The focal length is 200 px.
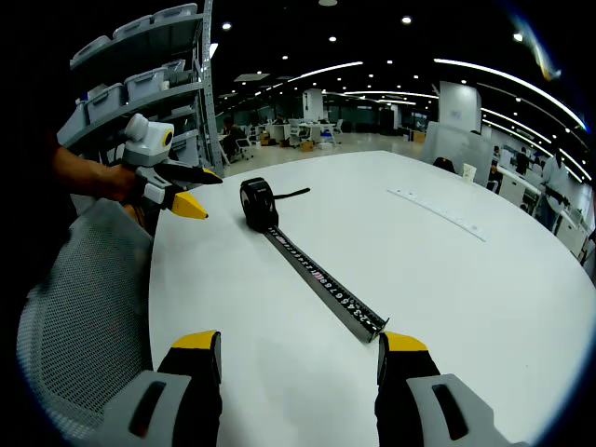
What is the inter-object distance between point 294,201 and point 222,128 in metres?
5.356

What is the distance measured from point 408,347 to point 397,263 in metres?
0.204

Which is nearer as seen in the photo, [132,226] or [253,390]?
[253,390]

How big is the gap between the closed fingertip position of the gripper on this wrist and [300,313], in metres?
0.083

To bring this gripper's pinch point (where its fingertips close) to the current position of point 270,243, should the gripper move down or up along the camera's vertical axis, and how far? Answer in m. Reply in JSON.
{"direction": "up", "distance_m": 0.051}

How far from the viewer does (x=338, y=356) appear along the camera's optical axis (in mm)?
162

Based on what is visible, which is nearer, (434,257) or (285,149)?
(434,257)

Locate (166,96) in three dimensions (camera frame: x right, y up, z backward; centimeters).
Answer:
(-67.5, 70.5, -62.1)

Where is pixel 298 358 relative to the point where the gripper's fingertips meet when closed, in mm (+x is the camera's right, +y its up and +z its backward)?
(-6, -54, -36)

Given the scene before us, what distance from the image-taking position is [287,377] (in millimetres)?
146

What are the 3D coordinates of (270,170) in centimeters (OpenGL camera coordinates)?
(-10.8, 23.3, -66.6)

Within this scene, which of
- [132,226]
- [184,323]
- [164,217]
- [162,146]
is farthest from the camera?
[164,217]

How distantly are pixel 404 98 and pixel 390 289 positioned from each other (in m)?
6.597

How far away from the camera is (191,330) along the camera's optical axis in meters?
0.183

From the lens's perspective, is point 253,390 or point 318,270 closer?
point 253,390

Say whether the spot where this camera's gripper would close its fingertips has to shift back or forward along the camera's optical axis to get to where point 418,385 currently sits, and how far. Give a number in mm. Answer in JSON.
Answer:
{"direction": "back", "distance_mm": 77}

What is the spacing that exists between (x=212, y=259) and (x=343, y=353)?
23.1 cm

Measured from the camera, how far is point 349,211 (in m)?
0.388

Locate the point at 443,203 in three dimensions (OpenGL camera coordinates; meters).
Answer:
(0.381, 0.089, -0.421)

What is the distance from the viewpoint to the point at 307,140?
13.916 ft

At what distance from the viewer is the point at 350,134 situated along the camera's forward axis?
493.3 centimetres

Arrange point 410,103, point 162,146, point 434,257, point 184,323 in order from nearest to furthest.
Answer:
point 184,323 < point 162,146 < point 434,257 < point 410,103

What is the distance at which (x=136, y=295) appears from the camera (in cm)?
22.6

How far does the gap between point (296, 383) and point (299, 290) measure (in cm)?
11.4

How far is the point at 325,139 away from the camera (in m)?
4.415

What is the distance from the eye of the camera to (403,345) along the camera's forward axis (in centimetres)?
7.9

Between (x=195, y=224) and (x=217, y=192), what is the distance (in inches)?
7.38
